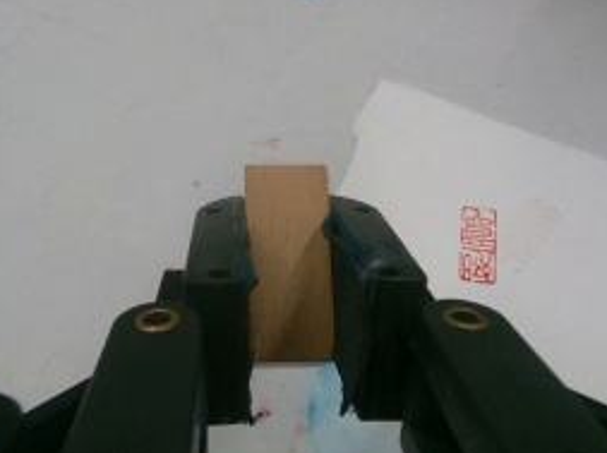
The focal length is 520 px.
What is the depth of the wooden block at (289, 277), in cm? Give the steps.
Physical span ≈ 3.8 cm
Opposite edges: (285, 167), (293, 361)
Span in the image = √((293 - 285)² + (361 - 167)²) = 194 px
Depth = focal length · physical span / span in the image = 520 · 3.8 / 194 = 10.2 cm
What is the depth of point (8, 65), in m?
0.258
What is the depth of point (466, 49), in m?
0.238
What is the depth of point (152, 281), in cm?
20.3
